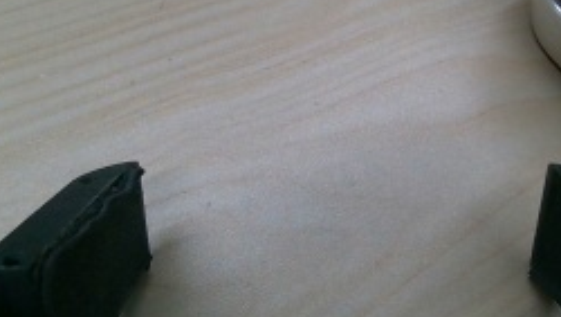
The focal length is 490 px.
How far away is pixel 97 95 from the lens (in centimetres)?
12.5

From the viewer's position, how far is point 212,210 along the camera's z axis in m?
0.109

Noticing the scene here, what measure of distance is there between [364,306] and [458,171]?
0.039 metres

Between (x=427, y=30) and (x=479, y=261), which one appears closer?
(x=479, y=261)

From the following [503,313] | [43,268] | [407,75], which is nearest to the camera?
[43,268]

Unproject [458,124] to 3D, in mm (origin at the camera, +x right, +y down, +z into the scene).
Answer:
(43, -8, 117)

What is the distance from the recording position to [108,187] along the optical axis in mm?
83

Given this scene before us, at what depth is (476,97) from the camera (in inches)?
4.73

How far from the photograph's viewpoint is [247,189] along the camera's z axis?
11.1 cm

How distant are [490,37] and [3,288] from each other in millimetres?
124

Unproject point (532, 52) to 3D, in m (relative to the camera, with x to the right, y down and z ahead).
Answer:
(0.067, -0.028, 0.126)

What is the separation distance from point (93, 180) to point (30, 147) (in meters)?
0.043

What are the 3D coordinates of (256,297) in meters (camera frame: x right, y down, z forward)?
(-0.005, 0.028, 0.099)

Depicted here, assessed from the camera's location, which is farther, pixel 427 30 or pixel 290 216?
pixel 427 30

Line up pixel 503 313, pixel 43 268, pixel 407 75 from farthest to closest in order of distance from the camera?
pixel 407 75, pixel 503 313, pixel 43 268

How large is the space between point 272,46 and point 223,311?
2.73 inches

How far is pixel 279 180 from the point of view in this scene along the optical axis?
112 millimetres

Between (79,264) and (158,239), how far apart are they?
0.117 feet

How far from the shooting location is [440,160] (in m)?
0.112

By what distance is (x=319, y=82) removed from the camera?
124 millimetres

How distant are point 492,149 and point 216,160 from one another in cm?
6.5

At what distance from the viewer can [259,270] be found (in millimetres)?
102

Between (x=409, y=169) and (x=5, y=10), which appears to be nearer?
(x=409, y=169)
